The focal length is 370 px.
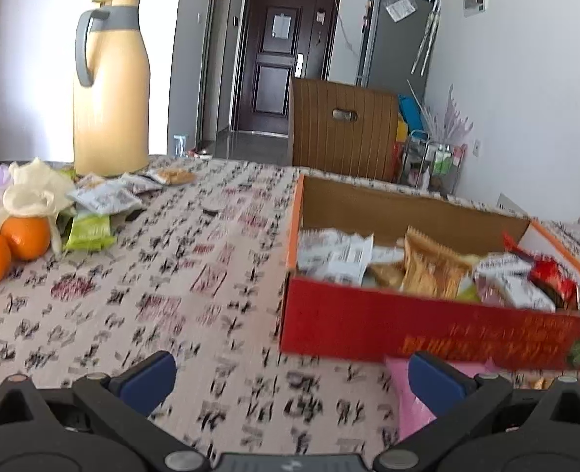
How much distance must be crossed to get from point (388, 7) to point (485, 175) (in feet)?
5.80

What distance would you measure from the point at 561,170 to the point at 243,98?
407.9 centimetres

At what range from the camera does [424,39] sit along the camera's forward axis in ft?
8.46

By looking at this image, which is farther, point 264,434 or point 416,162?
point 416,162

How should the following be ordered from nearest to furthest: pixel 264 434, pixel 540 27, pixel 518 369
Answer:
pixel 264 434
pixel 518 369
pixel 540 27

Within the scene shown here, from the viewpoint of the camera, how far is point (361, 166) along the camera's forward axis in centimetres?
122.2

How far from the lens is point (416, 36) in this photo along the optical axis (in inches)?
101.48

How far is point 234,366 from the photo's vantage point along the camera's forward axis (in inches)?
9.43

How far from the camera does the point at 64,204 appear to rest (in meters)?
0.35

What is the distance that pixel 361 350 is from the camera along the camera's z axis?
248 millimetres

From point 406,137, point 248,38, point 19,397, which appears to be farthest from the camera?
point 248,38

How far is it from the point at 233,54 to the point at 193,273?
443.2cm

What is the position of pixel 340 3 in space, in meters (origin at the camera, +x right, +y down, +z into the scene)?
(0.617, -2.922, 3.902)

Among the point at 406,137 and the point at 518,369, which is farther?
the point at 406,137

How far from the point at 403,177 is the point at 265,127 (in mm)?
2824

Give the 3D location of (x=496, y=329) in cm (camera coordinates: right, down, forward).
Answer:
(15.2, 6.6, 23.1)

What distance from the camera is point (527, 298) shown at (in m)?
0.26

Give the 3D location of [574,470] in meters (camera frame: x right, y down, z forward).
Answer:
(0.052, 0.041, 0.041)

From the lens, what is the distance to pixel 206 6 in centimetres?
279.3

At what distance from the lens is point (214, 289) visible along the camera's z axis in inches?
12.46

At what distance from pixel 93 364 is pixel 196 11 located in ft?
10.30

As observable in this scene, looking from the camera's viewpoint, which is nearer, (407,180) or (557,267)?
(557,267)

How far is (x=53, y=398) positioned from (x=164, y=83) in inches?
109.07
